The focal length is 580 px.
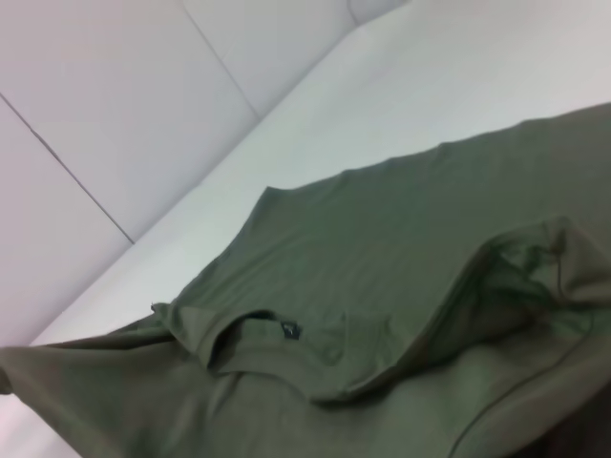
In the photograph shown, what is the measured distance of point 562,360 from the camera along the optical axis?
302 millimetres

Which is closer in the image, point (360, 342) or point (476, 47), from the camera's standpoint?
point (360, 342)

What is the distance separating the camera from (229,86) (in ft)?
3.87

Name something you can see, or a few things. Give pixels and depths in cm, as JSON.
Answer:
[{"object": "collar label", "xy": [288, 330], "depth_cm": 45.5}]

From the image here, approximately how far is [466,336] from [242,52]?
98.8 cm

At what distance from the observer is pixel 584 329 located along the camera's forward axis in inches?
12.31

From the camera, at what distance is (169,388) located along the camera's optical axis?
1.547 ft

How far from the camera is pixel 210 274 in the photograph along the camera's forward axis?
663 millimetres

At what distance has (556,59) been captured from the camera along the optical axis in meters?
0.60

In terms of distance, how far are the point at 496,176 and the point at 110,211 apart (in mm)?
737

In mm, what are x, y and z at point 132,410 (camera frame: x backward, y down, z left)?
(-454, 140, 139)

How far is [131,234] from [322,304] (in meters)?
0.66

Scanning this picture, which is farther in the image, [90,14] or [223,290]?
[90,14]

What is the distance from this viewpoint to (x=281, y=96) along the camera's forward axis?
1.26 meters

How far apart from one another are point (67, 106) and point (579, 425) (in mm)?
929

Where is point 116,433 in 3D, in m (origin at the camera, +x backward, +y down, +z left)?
(-0.435, 0.151, 0.145)

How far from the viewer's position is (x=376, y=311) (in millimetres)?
415

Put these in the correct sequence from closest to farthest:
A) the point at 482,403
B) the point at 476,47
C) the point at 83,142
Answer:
the point at 482,403 < the point at 476,47 < the point at 83,142
